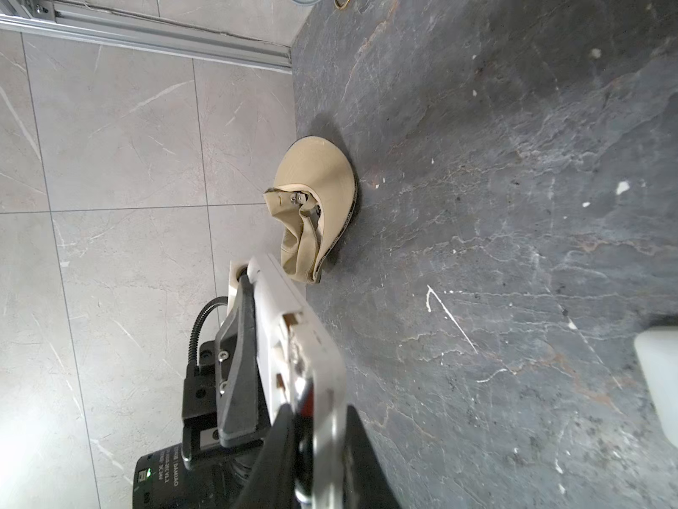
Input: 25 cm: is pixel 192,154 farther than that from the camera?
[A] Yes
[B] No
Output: [A] Yes
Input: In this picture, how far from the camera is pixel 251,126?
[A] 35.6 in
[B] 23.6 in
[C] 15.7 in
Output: [B] 23.6 in
